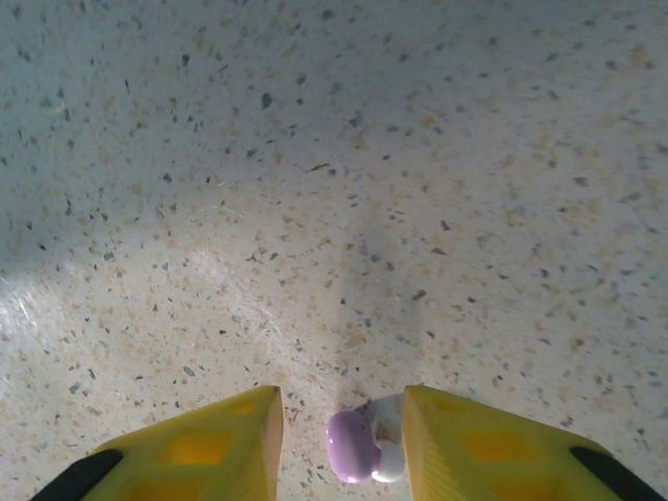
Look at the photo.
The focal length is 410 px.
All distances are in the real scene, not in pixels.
> So how far is the spot at (543, 92) from the spot at (590, 335)?
Somewhere around 2.7 inches.
> In this picture, how far from the camera is the spot at (543, 92)?
Approximately 4.2 inches.
> distance the spot at (253, 304) and the spot at (589, 386)
Estimated: 4.1 inches.
> camera to the spot at (590, 335) distance pls
Somewhere near 4.6 inches.
> Depth of the spot at (133, 460) from the viewer?
Looks like 2.4 inches.
> How do the spot at (61, 338) and the spot at (589, 386) compare, which is closer to the camera?
The spot at (589, 386) is nearer.
